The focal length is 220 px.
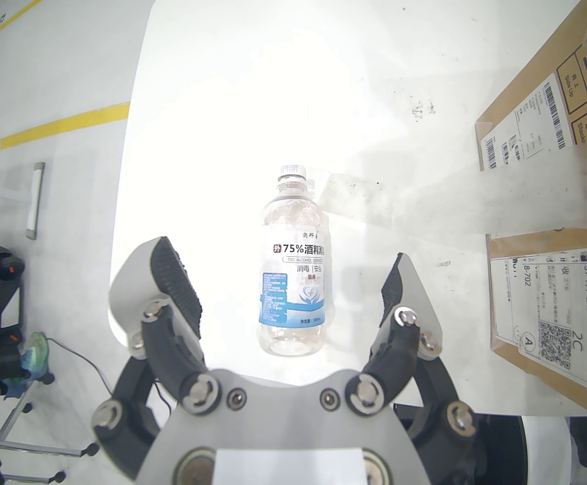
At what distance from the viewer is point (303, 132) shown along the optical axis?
0.26 metres

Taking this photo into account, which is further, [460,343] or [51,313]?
[51,313]

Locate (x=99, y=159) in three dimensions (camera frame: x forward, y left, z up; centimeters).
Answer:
(111.6, 99.9, 45.8)

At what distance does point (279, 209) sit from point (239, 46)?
0.26 metres

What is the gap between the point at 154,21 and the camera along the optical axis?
329 millimetres

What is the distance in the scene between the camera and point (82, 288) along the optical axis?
3.607ft

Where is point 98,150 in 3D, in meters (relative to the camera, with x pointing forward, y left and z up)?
(1.122, 1.013, 0.506)

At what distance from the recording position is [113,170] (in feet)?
3.58

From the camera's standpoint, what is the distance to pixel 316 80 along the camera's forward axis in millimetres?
258

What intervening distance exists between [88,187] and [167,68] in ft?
3.93

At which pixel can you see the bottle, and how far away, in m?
[294,272], 0.189 m

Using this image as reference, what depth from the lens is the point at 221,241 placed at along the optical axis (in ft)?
0.91

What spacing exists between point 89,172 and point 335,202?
4.809 feet

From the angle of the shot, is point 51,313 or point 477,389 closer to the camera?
point 477,389

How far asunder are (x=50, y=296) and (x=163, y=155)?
150.3 centimetres

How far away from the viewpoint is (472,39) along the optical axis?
0.718 ft

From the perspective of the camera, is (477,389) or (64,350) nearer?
(477,389)

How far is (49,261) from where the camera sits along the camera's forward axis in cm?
116.6
